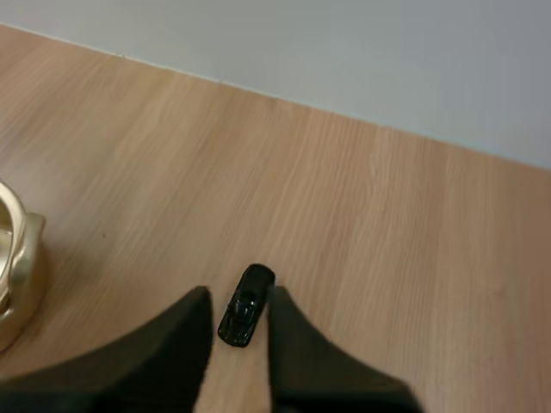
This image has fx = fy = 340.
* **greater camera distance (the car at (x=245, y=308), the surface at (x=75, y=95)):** The surface at (x=75, y=95).
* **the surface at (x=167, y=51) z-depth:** 401 millimeters.
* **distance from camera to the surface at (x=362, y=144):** 379 millimeters.
